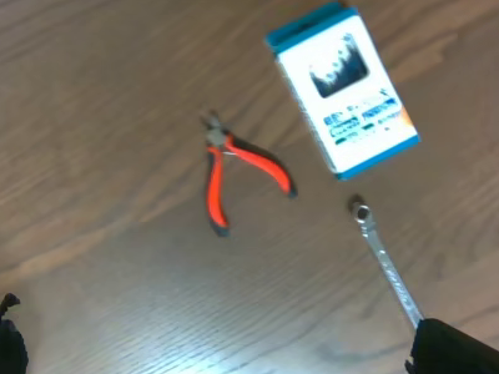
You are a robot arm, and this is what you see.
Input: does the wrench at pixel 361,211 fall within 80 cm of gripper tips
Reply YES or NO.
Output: YES
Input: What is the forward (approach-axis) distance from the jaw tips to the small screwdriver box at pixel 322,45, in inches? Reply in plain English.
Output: Only counting the approach direction, the small screwdriver box at pixel 322,45 is forward of the fingertip plane by 12.0 in.
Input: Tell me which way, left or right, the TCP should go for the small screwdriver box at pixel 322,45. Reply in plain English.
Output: To center on the small screwdriver box at pixel 322,45, the arm must translate right.
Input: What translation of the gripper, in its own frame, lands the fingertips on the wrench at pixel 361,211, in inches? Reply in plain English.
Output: The TCP reaches the wrench at pixel 361,211 after a tool-frame translation of 5.2 in right, 3.4 in down and 10.3 in forward.
